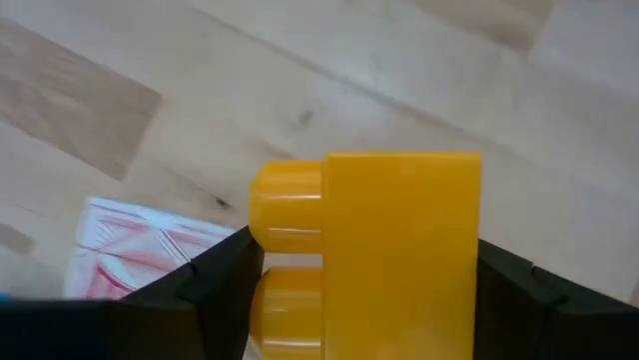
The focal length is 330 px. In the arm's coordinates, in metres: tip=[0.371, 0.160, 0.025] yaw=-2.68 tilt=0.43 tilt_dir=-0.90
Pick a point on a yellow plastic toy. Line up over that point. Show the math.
Yellow plastic toy: pixel (377, 210)
Where the gripper would land: (350, 236)
Error right in the picture ~ 0.007 m
Error up in the picture ~ 0.010 m
Picture right, in the arm's axes = (cos(yaw), sin(yaw)) = (cos(-2.68), sin(-2.68)) = (-0.895, -0.445)
Picture up, in the arm's axes = (-sin(yaw), cos(yaw)) = (0.445, -0.895)
Move = error right * picture right + error up * picture up = 0.007 * (-0.895, -0.445) + 0.010 * (0.445, -0.895) = (-0.002, -0.012) m
Target = tip + move = (0.371, 0.160) + (-0.002, -0.012) = (0.369, 0.148) m
Distance to move = sqrt((-0.002)**2 + (-0.012)**2) = 0.012 m
Lined up already (within 0.02 m)? 0.012 < 0.02, so yes
